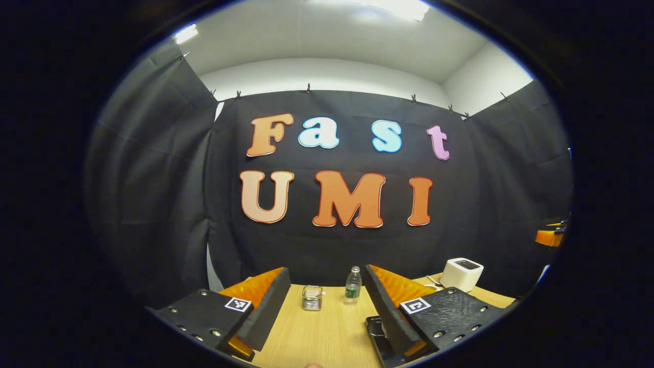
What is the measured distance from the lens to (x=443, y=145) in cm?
86.6

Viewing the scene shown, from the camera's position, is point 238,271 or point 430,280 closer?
point 430,280

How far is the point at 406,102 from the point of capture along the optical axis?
36.21 inches

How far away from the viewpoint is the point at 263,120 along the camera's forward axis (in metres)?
0.911

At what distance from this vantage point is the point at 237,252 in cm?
85.2

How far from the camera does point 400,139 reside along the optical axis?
0.878 m

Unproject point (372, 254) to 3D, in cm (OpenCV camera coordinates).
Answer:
(25.2, 42.4, 80.4)

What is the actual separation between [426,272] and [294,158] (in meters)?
1.162

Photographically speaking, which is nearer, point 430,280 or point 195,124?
point 430,280

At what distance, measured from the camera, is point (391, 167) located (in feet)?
2.804

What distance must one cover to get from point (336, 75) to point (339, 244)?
149.7 centimetres

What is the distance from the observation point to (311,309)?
456 mm

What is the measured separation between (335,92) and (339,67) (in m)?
0.612

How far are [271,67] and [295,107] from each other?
0.885 m

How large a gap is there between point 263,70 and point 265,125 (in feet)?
3.084

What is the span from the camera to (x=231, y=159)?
0.889 m

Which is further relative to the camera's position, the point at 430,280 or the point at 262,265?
the point at 262,265

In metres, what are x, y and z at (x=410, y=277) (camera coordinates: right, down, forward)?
(0.522, 0.643, 0.772)

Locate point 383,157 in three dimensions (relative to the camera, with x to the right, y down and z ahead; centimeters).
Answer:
(32.2, -18.2, 86.1)

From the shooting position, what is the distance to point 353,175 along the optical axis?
0.852 m

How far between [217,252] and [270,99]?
1201 mm
